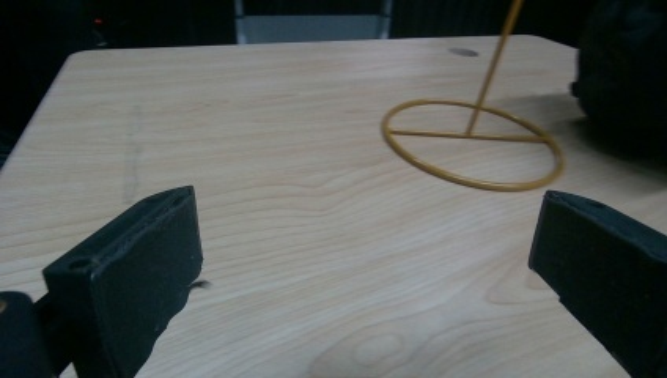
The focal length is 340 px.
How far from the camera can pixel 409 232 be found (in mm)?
213

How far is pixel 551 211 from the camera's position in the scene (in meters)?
0.085

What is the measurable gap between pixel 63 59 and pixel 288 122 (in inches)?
50.60

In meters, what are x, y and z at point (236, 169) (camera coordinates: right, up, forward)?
(-0.072, 0.015, 0.254)

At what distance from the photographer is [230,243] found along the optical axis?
0.644 ft

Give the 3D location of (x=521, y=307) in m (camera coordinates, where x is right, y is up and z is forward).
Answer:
(0.096, -0.061, 0.174)

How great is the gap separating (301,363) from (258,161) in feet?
0.523

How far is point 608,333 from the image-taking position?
0.070 m

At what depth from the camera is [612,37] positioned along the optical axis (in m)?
0.272

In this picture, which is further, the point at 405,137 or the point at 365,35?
the point at 365,35

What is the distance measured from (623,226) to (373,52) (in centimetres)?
49.9

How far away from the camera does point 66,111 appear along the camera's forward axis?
1.020 ft

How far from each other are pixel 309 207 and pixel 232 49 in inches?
14.19

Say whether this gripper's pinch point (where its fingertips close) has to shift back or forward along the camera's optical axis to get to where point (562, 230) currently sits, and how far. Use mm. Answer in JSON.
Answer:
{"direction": "back", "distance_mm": 31}

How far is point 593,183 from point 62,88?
0.502m

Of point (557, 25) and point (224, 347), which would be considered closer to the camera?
point (224, 347)

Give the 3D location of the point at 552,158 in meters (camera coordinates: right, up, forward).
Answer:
(0.193, 0.027, 0.298)

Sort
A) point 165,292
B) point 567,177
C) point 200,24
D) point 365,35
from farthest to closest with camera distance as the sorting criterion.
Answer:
1. point 365,35
2. point 200,24
3. point 567,177
4. point 165,292

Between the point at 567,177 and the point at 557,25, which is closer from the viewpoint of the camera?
the point at 567,177

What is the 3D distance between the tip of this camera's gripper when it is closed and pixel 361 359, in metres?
0.075

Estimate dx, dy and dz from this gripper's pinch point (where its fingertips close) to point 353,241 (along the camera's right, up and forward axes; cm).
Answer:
(0.2, -2.4, 9.0)

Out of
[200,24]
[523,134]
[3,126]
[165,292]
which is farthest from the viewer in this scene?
[200,24]

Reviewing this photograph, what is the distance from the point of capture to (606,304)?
7.1cm

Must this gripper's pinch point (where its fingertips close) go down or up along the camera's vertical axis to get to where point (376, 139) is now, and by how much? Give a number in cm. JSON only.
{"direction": "up", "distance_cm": 5.2}

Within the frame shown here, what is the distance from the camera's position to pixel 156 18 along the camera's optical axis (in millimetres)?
1551

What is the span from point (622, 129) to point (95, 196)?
17.10 inches

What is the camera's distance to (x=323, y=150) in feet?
0.930
